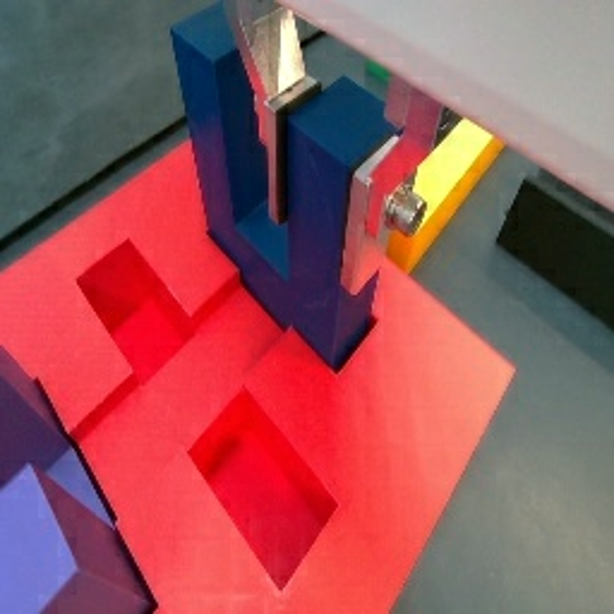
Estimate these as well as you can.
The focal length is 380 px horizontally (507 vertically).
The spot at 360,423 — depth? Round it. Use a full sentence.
The camera is separated from the spot at 360,423 by 17 cm.
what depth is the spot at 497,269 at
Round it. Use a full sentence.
Measured from the camera, the spot at 497,269 is 28 cm away.
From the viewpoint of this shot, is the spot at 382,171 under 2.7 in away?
no
